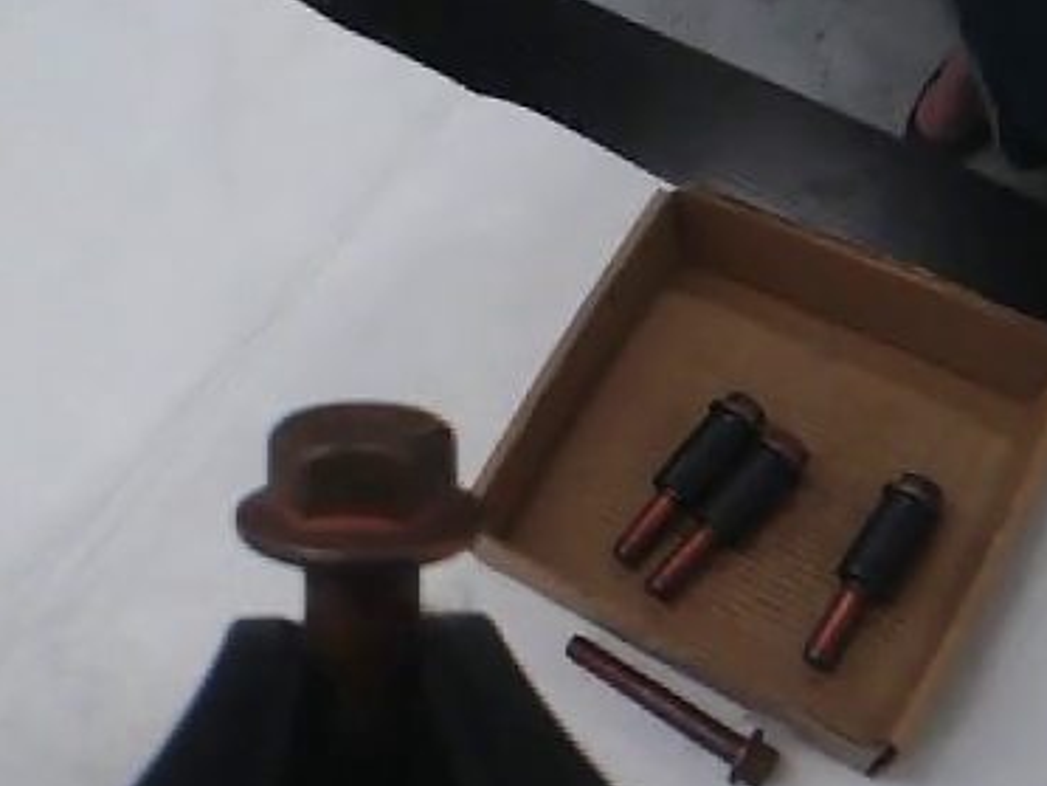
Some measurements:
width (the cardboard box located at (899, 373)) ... 15.4 cm
